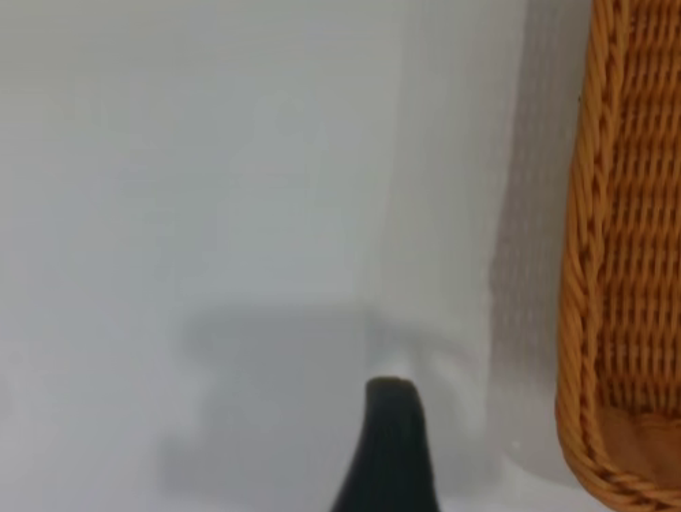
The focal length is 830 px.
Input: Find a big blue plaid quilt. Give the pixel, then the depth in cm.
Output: I can't see the big blue plaid quilt here.
Input: Locate the brown basket with one point.
Output: <659, 216>
Input: What distance separates the point at <640, 443> from the camera, in cm?
Output: 36 centimeters.
